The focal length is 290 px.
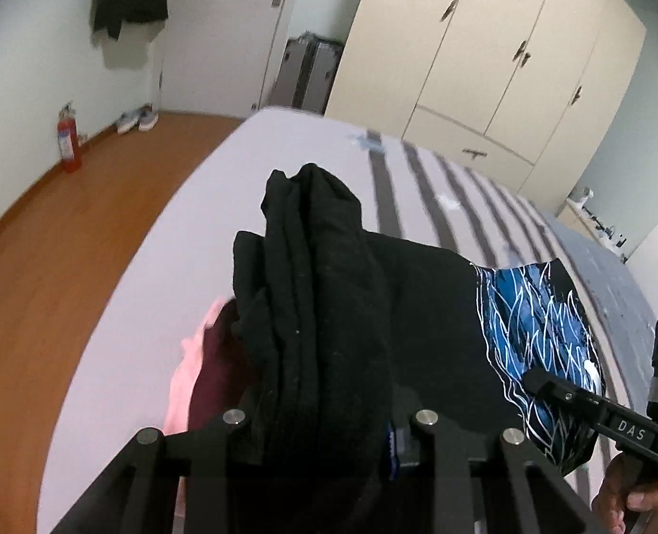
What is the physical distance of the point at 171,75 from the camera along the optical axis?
56.50 inches

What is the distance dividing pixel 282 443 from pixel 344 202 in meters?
0.10

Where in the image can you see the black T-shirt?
[329, 304]

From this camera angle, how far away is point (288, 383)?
0.08 meters

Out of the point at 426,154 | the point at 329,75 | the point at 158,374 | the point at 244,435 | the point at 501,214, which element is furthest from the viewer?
the point at 329,75

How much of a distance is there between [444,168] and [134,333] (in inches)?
28.90

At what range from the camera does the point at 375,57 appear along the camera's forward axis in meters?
1.03

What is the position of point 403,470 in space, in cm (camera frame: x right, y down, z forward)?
(2.0, 5.3, 6.1)

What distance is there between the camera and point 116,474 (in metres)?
0.04

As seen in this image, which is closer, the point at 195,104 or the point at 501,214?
the point at 501,214

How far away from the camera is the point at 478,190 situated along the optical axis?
2.167ft

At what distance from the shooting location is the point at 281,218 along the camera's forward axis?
0.426 feet

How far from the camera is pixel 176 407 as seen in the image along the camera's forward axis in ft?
0.59

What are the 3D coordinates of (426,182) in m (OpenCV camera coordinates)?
(0.204, -0.180, 0.577)

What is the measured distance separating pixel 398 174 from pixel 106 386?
583 millimetres

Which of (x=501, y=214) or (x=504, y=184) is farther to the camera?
(x=504, y=184)

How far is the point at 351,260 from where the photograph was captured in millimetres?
113

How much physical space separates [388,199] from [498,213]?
33.3 cm
